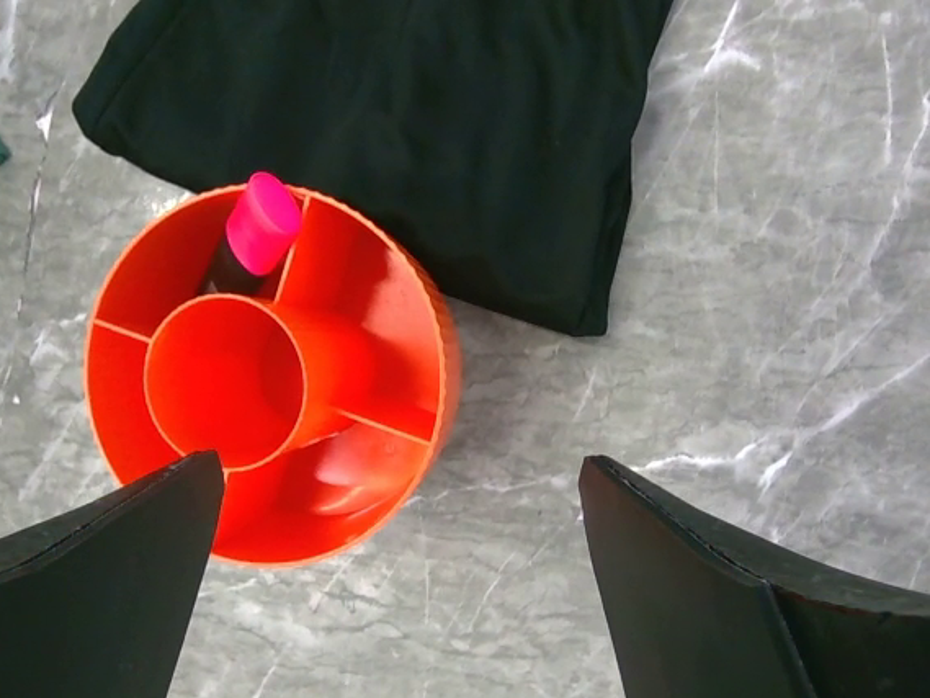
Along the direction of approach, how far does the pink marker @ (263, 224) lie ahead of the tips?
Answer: about 10.9 centimeters
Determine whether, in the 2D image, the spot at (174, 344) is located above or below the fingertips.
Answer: above
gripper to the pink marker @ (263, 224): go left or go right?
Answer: left
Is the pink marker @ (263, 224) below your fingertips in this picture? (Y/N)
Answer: N
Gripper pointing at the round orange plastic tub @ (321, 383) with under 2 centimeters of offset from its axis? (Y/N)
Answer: N
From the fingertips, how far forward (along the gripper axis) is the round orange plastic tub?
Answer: about 6.8 centimeters
